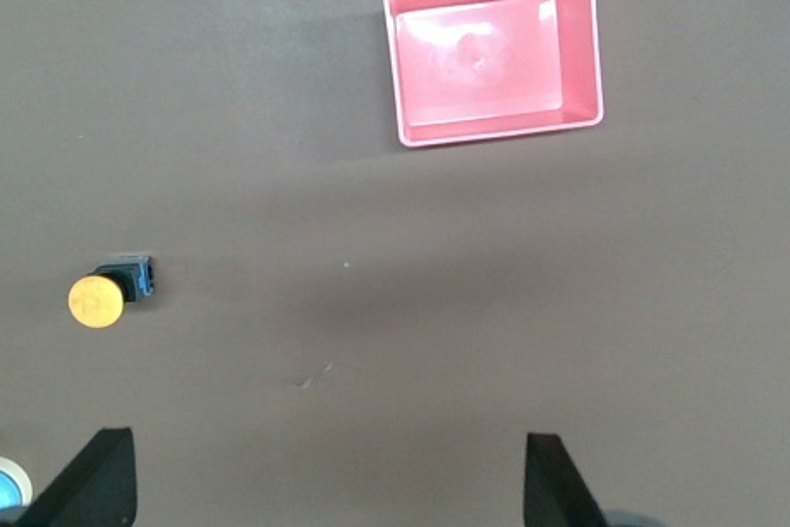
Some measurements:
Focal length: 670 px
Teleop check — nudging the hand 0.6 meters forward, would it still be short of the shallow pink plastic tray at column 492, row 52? No
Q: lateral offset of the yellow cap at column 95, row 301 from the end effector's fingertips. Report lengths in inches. About 7.4 inches to the left, I think.
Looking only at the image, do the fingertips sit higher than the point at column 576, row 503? Yes.
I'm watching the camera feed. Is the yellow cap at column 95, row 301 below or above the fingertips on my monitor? In the image, the yellow cap at column 95, row 301 is above the fingertips.
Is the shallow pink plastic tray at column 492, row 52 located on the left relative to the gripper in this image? No
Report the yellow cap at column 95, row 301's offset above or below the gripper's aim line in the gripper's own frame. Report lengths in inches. Move the gripper 1.6 inches down.
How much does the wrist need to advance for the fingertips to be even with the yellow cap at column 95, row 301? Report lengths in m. Estimated 0.305 meters.
